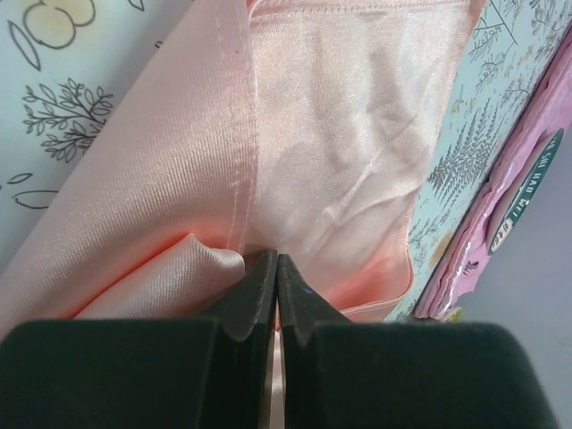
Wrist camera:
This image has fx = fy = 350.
Input: I'd like the distance from the camera to the napkin at [340, 134].
Output: 14.8 centimetres.
Input: Distance from the spot at pixel [424, 383] to the spot at pixel [59, 281]?
Output: 8.5 centimetres.
Input: Measured from the camera, is the spot at pixel [250, 138] farther than the spot at pixel [424, 383]? Yes or no?
Output: Yes.
Input: Give me the depth of the spot at pixel [59, 281].
Output: 8.4 centimetres.
Input: How far does the camera sit from the spot at pixel [374, 44]?
Output: 14.0 centimetres.
Input: Would you say the spot at pixel [315, 241] sits under 22 centimetres away from the camera? Yes or no?
Output: Yes.
Input: Estimate the camera's range to the spot at pixel [63, 201].
Output: 8.0 centimetres.
Input: how far away is the spot at pixel [279, 273] from the camera in this shot
Output: 11.7 centimetres.
